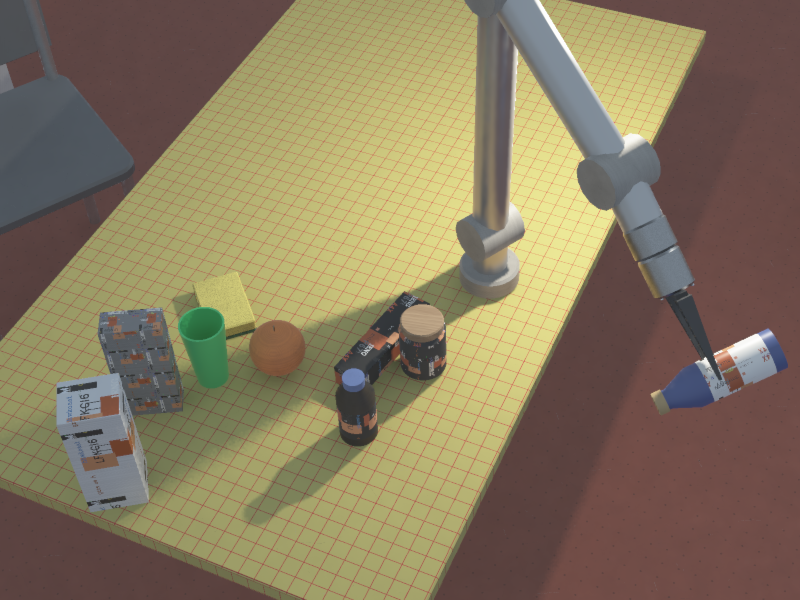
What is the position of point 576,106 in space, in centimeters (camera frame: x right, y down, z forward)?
(21.4, -23.5, 154.0)

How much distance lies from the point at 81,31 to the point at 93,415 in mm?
2549

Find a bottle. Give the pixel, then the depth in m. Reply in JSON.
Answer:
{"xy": [356, 409], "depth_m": 1.691}

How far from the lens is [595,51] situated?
2337 mm

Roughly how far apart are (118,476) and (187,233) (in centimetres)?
52.5

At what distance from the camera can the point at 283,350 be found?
1791 millimetres

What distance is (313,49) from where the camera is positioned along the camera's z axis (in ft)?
7.79

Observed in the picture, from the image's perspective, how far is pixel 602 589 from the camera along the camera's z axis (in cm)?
250.3

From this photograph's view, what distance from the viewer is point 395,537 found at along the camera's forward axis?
165.1 centimetres

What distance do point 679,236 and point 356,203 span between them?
1.32 meters

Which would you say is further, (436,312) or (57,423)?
(436,312)

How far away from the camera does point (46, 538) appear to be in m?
2.63

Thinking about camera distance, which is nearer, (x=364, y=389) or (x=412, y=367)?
(x=364, y=389)

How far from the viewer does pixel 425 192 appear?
2.10 m

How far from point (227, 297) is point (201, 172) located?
1.066 ft

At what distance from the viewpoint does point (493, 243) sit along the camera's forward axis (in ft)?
6.06

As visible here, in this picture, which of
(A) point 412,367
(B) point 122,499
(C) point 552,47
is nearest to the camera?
(C) point 552,47

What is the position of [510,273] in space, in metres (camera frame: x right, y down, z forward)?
(0.167, -0.040, 1.915)
